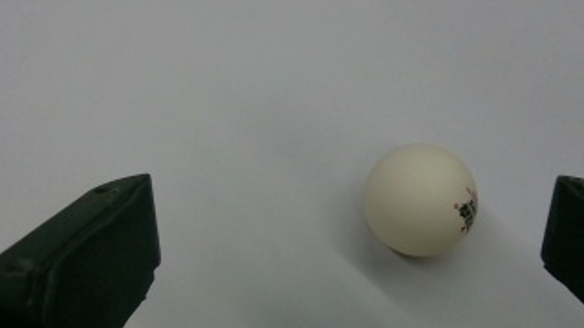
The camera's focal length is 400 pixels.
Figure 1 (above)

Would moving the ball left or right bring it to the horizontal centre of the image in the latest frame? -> left
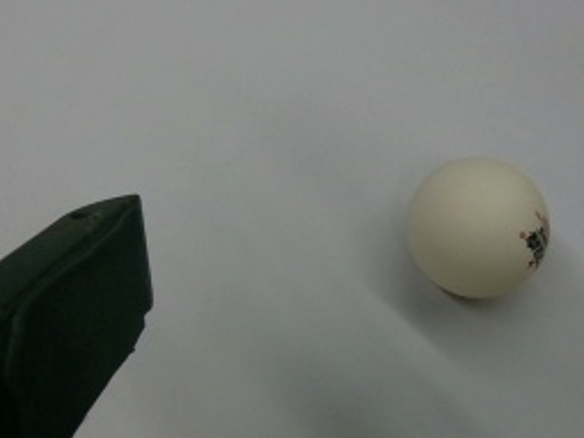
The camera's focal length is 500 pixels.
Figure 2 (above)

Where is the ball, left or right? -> right
